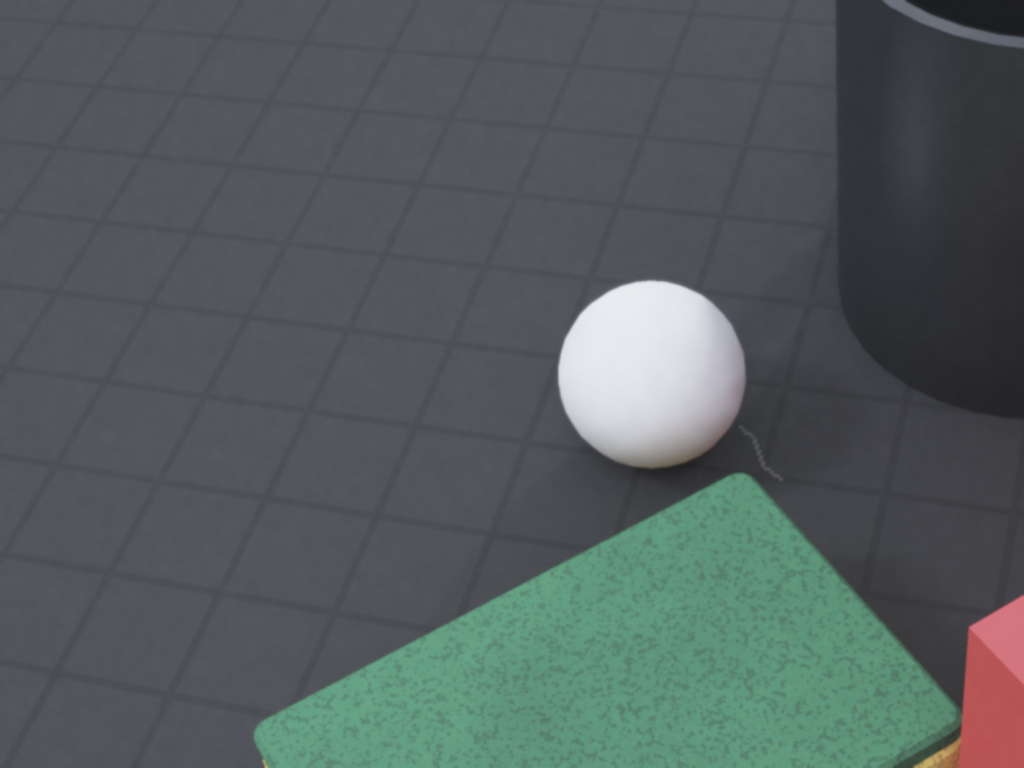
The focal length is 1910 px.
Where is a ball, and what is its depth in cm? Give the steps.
Location: (652, 374)
Edges: (586, 309), (717, 440)
Size in pixels = √((717 - 586)² + (440 - 309)²) = 185 px
Actual size ≈ 3.9 cm
Depth = focal length · actual size / size in pixels = 1910 · 3.9 / 185 = 40.3 cm
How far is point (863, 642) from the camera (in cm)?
34.1
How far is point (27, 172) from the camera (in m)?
0.52
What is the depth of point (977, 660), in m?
0.29
